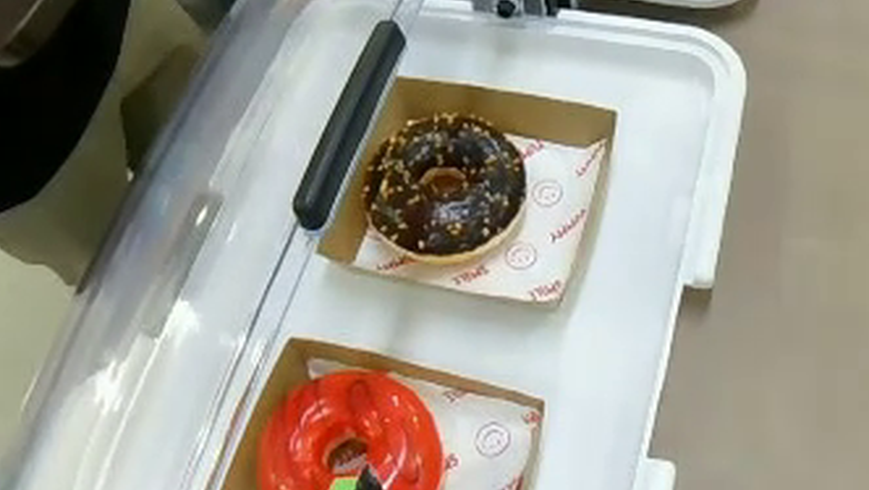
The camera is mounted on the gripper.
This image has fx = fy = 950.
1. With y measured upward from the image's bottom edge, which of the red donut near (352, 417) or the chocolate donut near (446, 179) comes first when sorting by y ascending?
the red donut
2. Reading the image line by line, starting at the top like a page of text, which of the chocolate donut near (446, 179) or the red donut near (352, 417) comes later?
the red donut
